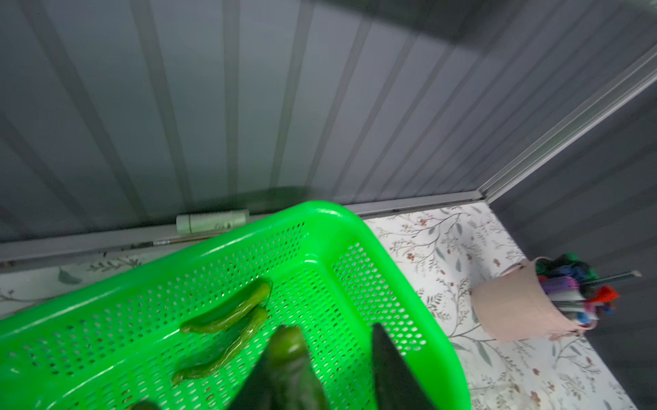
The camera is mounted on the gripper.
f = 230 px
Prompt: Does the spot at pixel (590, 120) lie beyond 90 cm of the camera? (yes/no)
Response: No.

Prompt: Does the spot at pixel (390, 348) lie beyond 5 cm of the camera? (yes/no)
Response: Yes.

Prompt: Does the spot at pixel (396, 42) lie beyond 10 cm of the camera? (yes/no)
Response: Yes.

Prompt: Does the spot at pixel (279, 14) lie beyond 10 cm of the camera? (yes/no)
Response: Yes.

